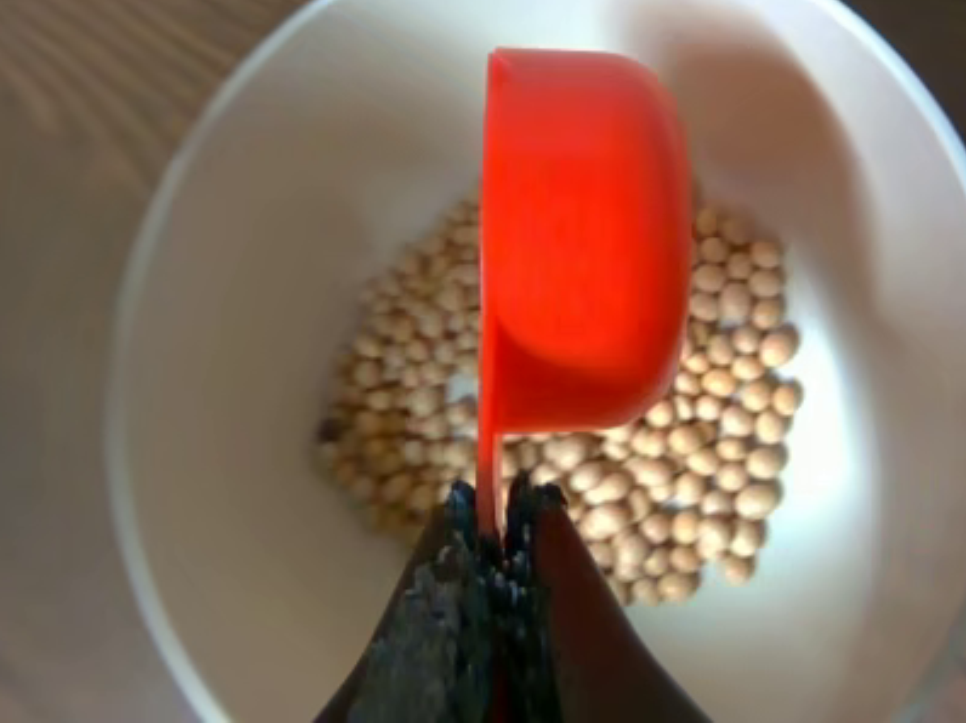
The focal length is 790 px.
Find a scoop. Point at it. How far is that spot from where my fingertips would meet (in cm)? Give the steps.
Where the fingertips would meet: at (474, 571), depth ≈ 9.5 cm
Scoop: at (588, 209), depth ≈ 9.5 cm
Ahead = object depth − fingertip depth = 9.5 − 9.5 = 0.0 cm
Right of the fingertips ≈ 1.4 cm
Down from the fingertips ≈ -4.3 cm
Straight-line distance = √(ahead² + right² + down²) = √(0.0² + 1.4² + (-4.3)²) = 4.5 cm
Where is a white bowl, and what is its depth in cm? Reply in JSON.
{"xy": [324, 163], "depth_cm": 19.3}
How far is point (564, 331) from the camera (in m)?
0.094
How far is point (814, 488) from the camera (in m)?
0.161
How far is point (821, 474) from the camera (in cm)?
16.1
